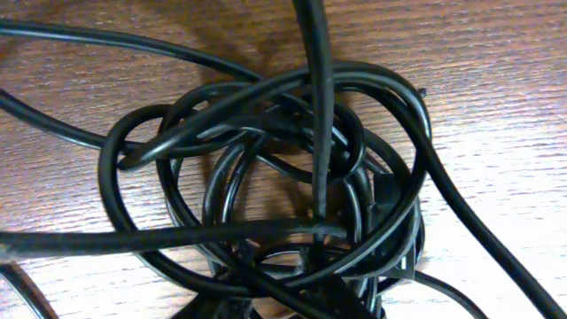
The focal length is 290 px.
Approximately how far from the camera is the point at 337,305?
6.3 cm

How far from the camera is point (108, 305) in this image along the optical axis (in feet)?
0.39

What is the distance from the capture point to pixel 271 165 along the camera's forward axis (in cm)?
9.0

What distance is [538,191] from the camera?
0.10 m

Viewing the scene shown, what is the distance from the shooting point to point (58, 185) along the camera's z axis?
3.88 inches

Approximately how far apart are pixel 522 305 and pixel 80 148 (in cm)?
17.9

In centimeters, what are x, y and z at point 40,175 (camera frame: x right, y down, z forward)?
(-8.3, 0.5, 9.7)

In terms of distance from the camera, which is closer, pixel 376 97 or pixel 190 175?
pixel 376 97

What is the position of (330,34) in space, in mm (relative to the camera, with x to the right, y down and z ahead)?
(13, -36, 81)

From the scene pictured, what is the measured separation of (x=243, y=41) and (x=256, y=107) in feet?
0.06

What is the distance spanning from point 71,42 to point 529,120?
13.9 centimetres

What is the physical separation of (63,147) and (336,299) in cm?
9.6

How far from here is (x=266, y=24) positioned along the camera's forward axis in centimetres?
8.0

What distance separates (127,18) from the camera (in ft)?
0.26

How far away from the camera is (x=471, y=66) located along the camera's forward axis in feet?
0.28

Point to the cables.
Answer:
(265, 168)
